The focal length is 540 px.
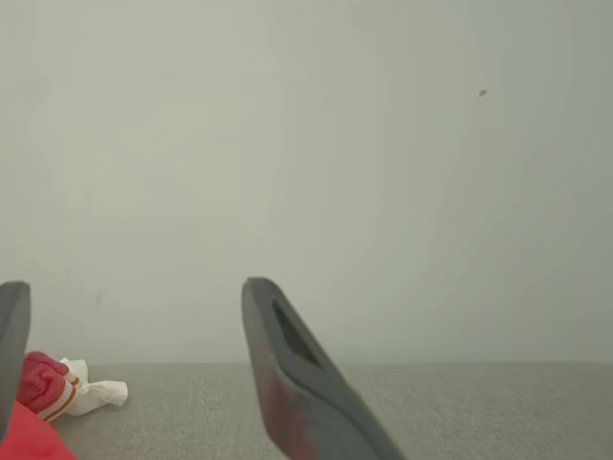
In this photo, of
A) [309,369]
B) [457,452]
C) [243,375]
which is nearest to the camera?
[309,369]

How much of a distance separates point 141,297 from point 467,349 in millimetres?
348

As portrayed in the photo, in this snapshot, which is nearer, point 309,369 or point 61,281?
point 309,369

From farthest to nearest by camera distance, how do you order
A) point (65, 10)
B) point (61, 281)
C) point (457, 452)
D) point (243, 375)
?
point (61, 281) > point (65, 10) > point (243, 375) > point (457, 452)

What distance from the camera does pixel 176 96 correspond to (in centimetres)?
51.4

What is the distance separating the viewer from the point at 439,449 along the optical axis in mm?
349

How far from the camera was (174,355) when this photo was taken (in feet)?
1.891

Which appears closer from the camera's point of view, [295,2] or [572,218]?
[295,2]

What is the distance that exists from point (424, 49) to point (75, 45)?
0.321 m

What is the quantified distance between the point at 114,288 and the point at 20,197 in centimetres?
14.0

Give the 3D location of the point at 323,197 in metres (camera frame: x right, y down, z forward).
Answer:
(0.015, -0.031, 0.557)

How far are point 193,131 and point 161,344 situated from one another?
0.235m

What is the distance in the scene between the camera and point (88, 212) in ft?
1.725

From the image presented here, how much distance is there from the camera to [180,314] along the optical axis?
56.6 centimetres

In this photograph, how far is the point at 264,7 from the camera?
20.03 inches

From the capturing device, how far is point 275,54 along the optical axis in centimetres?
51.9

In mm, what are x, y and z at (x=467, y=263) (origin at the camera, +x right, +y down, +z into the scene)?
(154, 35, 592)

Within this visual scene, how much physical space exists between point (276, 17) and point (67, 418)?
1.287 ft

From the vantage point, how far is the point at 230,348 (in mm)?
584

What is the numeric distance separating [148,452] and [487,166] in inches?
16.39

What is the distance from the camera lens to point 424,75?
1.781 ft

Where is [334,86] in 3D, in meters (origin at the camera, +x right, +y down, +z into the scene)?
(0.023, -0.132, 0.534)
